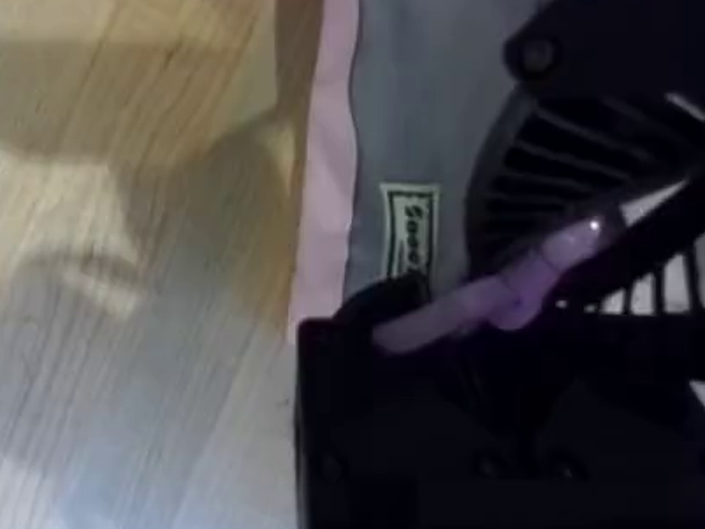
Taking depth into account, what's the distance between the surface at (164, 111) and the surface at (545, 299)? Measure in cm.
Approximately 14.0 centimeters.
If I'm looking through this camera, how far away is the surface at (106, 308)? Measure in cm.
It's about 22.0 centimeters away.
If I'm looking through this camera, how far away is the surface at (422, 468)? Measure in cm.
12.3 centimeters from the camera.
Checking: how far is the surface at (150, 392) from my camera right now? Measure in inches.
Maybe 9.1 inches.
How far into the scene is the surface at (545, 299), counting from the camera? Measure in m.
Close to 0.170 meters.
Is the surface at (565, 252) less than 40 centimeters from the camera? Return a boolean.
True
